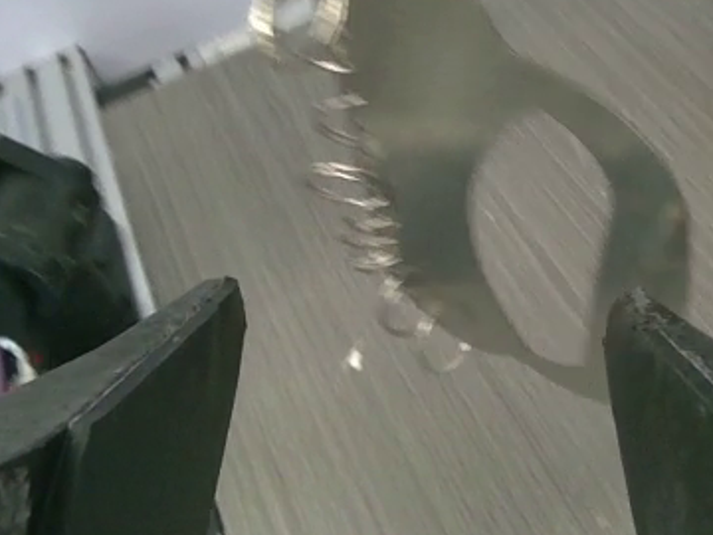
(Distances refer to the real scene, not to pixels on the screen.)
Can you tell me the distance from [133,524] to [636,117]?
52.2cm

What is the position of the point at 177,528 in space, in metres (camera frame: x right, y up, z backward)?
(-0.023, -0.034, -0.119)

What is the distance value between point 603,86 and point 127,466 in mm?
547

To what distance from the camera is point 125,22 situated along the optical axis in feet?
2.488

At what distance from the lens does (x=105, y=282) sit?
521mm

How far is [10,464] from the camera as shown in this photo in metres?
0.078

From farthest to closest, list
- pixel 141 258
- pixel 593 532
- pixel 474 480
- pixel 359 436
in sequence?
pixel 141 258
pixel 359 436
pixel 474 480
pixel 593 532

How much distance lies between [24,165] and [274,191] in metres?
0.185

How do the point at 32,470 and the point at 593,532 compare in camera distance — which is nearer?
the point at 32,470

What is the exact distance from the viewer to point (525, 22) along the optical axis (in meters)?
0.643

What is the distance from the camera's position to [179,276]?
58.2cm

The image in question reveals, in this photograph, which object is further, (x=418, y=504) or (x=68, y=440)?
(x=418, y=504)

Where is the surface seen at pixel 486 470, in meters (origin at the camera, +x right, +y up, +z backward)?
(0.069, -0.105, -0.450)

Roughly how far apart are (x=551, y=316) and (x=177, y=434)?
0.399 meters

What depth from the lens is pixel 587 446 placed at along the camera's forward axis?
1.454ft

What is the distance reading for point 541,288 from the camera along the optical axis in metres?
0.505

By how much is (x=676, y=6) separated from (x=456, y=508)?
40.8 centimetres

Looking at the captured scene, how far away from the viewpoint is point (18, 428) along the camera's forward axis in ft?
0.293

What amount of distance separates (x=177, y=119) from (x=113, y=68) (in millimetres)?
149

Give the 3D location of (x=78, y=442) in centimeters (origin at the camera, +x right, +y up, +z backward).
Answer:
(-2.7, -1.7, -8.7)

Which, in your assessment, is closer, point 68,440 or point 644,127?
point 68,440

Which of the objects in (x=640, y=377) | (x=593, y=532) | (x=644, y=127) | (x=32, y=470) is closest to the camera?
(x=32, y=470)

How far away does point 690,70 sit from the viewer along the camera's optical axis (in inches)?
22.62
